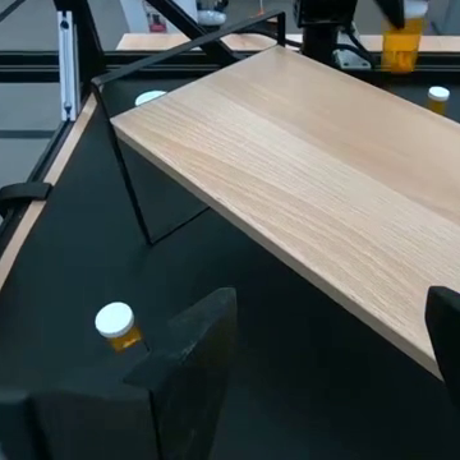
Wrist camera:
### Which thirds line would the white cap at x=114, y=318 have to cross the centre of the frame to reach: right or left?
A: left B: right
B

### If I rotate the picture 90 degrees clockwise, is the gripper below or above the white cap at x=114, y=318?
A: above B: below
B

